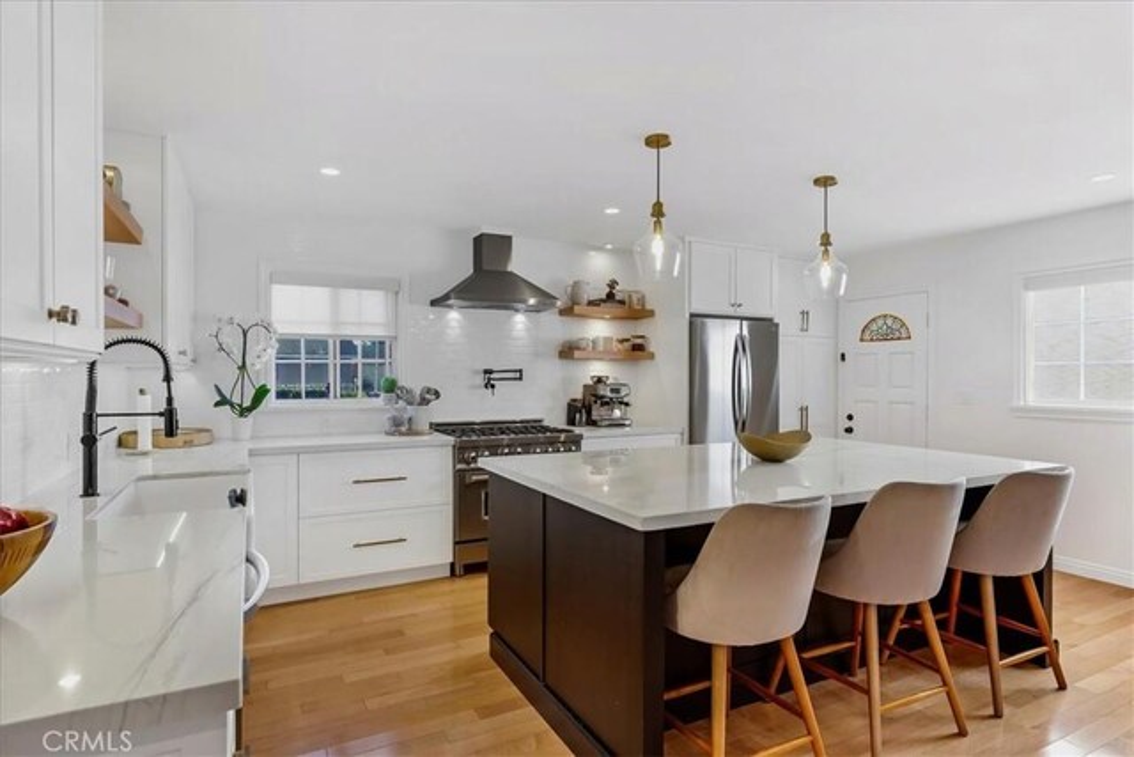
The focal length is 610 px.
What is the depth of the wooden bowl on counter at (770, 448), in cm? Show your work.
Edge pixels: (739, 443), (811, 439)
True size ≈ 32.2 cm
Size in pixels = sqrt((811 - 739)^2 + (443 - 439)^2) = 72 px
Depth = focal length * true size / size in pixels = 610 * 32.2 / 72 = 272.8 cm
